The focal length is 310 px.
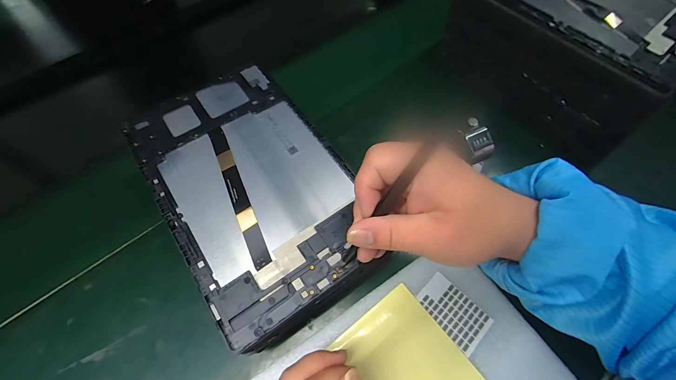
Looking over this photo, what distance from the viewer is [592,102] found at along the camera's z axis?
32.3cm

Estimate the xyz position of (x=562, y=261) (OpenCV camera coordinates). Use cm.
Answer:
(13.4, 4.3, 18.3)

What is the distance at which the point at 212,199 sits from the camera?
25.7 centimetres

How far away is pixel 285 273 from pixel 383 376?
0.411ft

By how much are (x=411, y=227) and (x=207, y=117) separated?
222 mm

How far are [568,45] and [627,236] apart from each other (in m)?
0.219

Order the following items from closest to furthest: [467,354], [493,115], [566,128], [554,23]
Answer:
[467,354]
[554,23]
[566,128]
[493,115]

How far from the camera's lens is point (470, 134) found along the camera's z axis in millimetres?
332

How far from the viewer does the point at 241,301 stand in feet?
0.713

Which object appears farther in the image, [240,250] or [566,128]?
[566,128]

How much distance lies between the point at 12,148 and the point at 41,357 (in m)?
0.678

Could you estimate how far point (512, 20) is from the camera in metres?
0.334

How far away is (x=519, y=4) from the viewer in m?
0.331

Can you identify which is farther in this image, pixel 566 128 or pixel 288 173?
pixel 566 128

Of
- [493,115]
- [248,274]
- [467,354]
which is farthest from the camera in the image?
[493,115]

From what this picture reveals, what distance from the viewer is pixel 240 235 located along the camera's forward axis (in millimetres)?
242

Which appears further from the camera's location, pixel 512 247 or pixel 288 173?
pixel 288 173

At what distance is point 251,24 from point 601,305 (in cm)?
68.2

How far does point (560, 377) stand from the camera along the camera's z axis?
0.858 ft

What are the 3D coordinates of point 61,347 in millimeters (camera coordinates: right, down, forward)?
(-249, 142, 275)

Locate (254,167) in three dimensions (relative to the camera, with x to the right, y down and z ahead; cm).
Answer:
(-7.4, -2.0, 27.1)

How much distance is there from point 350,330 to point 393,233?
131 millimetres

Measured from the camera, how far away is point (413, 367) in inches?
10.24
